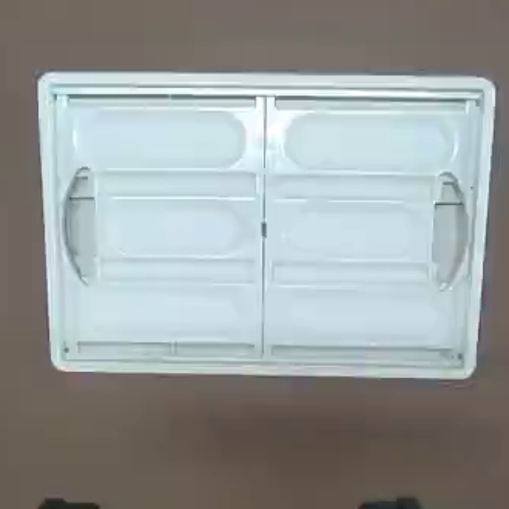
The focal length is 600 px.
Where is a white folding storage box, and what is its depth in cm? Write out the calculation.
Position in the image: (255, 224)
Edges: (46, 220), (485, 228)
Apparent size = √((485 − 46)² + (228 − 220)²) = 439 px
Physical size ≈ 41.9 cm
Distance = focal length × physical size ÷ apparent size = 600 × 41.9 ÷ 439 = 57.3 cm
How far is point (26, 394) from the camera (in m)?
0.636
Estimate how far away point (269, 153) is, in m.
0.561
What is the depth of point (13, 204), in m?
0.602
